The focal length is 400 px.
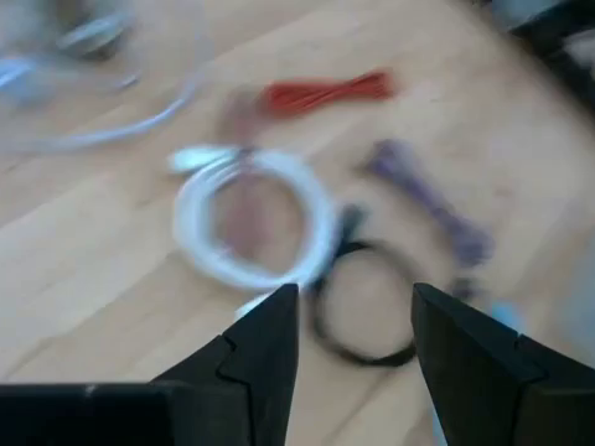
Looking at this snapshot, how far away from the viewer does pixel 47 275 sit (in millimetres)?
301

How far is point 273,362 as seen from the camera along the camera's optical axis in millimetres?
72

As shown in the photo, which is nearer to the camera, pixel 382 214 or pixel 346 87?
pixel 382 214

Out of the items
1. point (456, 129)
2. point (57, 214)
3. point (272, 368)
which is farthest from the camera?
point (456, 129)

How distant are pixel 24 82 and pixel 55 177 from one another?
8.5cm

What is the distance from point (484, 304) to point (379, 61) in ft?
0.98

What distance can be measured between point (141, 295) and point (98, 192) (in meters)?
0.09

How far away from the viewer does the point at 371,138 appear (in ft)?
1.40

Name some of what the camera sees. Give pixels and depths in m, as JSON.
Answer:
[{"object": "white coil", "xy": [253, 223], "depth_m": 0.357}]

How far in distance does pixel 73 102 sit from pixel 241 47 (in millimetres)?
172

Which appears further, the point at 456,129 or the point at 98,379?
the point at 456,129

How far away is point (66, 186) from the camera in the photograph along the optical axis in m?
0.33

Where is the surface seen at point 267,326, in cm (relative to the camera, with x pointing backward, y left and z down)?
(-7.9, 0.6, 2.0)

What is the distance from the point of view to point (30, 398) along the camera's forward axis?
3.7cm

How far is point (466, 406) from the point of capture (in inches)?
2.91

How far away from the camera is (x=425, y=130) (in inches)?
17.75

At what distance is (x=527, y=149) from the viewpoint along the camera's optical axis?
484 millimetres

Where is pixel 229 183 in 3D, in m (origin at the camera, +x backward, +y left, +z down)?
(-0.365, 0.060, -0.035)
